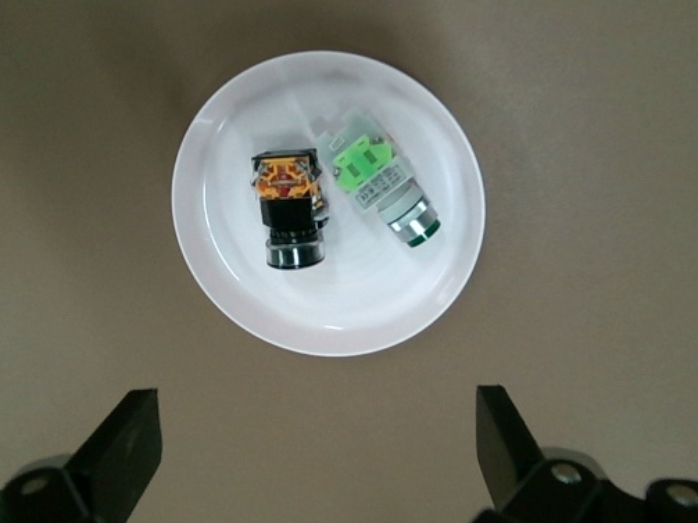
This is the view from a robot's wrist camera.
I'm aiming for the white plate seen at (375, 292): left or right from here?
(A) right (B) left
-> A
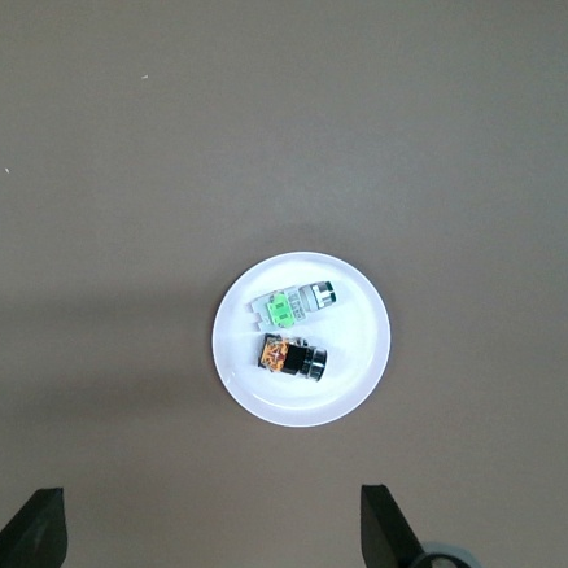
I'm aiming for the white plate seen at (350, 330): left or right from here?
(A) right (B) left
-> A
